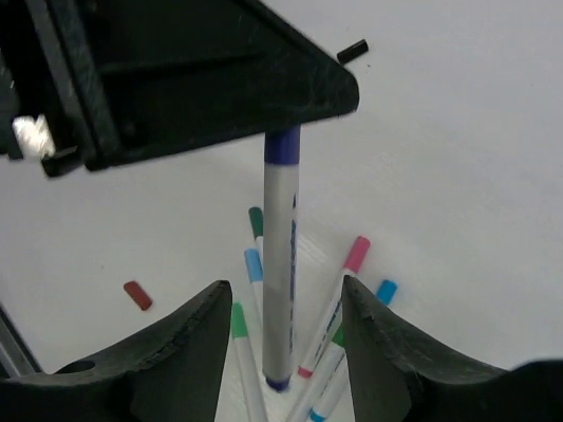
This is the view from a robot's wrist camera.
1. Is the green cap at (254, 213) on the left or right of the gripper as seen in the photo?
left
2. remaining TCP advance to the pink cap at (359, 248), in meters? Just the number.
0.132
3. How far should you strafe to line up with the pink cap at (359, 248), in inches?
right 2.2
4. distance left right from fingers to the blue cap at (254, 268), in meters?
left 0.034
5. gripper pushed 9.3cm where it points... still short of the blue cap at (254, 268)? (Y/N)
Y.
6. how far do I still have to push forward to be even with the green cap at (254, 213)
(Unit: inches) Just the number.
7.1
